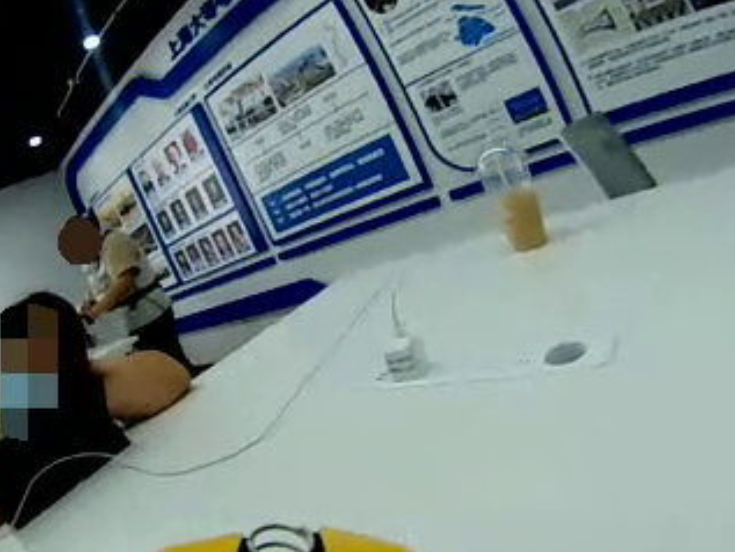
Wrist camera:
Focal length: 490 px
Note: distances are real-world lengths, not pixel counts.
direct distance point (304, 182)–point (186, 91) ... 1.09 meters
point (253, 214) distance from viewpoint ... 3.09 meters
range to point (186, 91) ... 2.93 meters
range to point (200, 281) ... 3.71 meters
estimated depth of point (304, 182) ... 2.77 meters
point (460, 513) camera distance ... 0.28 meters
